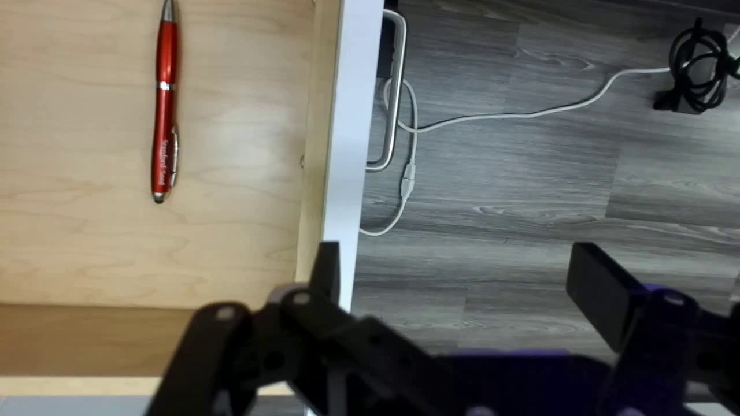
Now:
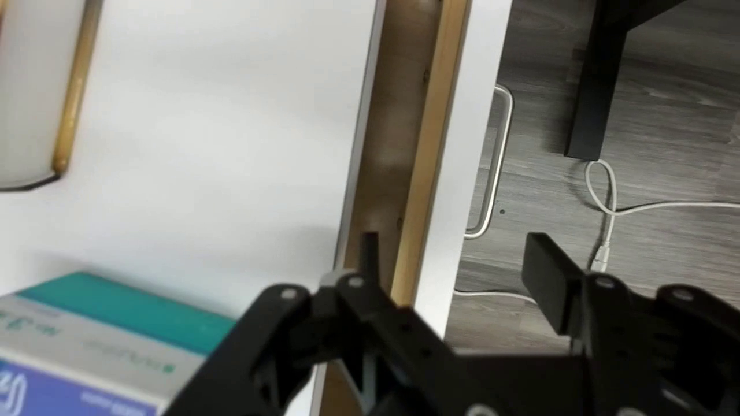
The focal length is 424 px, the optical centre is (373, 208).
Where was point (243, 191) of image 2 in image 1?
out of view
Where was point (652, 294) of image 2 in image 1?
[458, 205]
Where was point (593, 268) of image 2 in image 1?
[402, 187]
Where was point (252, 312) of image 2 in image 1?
on the gripper
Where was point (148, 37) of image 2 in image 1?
out of view
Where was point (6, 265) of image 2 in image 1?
out of view
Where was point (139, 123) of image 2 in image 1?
out of view
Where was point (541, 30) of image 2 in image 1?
out of view
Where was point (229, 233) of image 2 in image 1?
out of view
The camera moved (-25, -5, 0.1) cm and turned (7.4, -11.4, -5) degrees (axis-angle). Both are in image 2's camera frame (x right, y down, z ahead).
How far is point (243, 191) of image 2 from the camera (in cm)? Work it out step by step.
Same point in image 1: out of view, so can't triangulate
Depth by eye ≈ 18.3 cm
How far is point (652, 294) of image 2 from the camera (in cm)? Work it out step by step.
Same point in image 1: (458, 205)
Lens distortion: small
With the camera's turn undone = (458, 205) rotated by (-7.4, 11.4, 5) degrees = (549, 274)
Shift in x = 549 − 652 = -103 px
Pixels from centre = 549 − 373 = 176 px
Depth = (focal length × move right − pixels from centre × move ahead) ÷ shift = (424 × (-25) − 176 × 0.1) ÷ (-103) = (-10600 − 17.6) ÷ (-103) = -10617.6 ÷ (-103) = 103.1 cm
